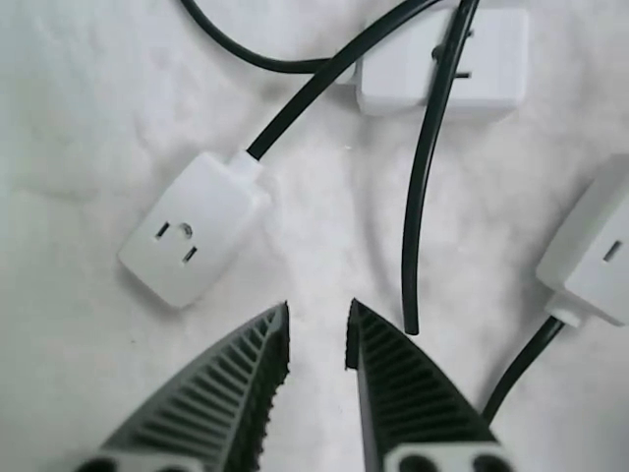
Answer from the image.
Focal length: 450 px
[INFO] depth reading for the outlet socket near <192, 236> (inches): 5.1
[INFO] the spot at pixel <239, 40> depth (inches): 5.4
[INFO] sensor-to-spot at pixel <35, 18> distance (inches): 5.6
[INFO] measured depth of the spot at pixel <294, 251> (inches): 5.7
[INFO] Euclidean the outlet socket near <192, 236>–the spot at pixel <239, 40> (inches): 2.4
